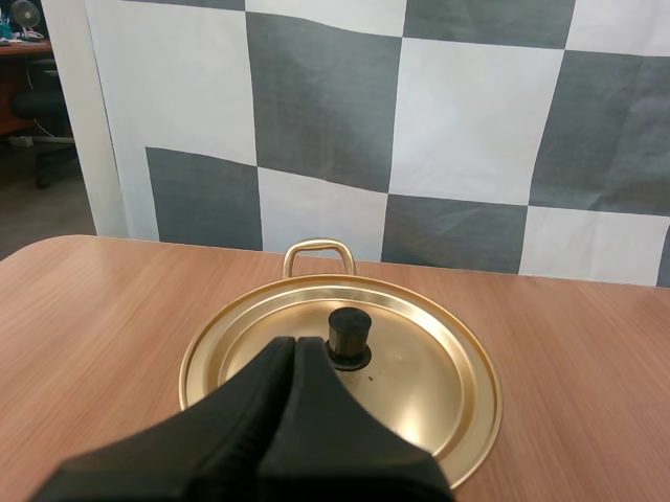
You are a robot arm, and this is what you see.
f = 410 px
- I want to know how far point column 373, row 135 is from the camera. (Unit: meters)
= 0.429
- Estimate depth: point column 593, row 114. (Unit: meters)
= 0.411
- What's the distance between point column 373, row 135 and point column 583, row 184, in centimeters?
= 23.4
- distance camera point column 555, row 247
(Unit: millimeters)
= 454
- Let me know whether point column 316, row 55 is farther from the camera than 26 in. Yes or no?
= no
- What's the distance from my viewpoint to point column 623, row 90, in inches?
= 15.8
